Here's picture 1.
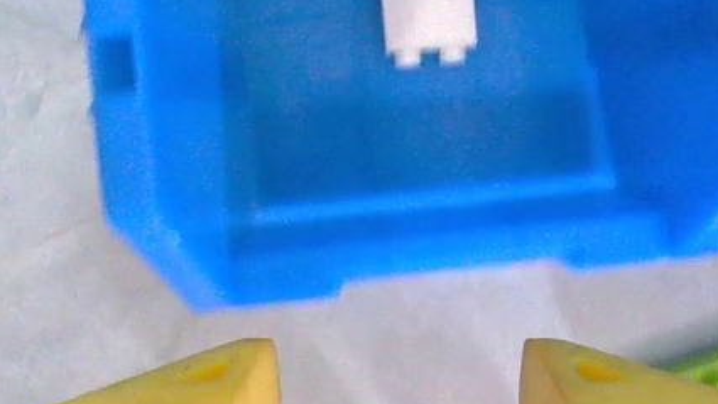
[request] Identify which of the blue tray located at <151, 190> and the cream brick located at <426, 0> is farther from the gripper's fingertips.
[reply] cream brick
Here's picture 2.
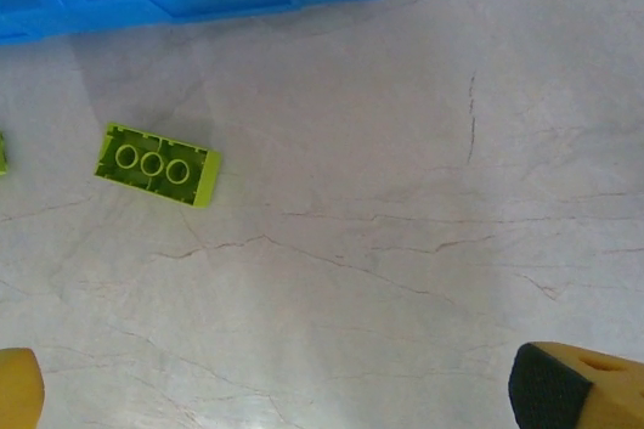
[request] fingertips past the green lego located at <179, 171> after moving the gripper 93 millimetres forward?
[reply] nope
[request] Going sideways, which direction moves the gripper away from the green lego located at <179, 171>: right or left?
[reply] right
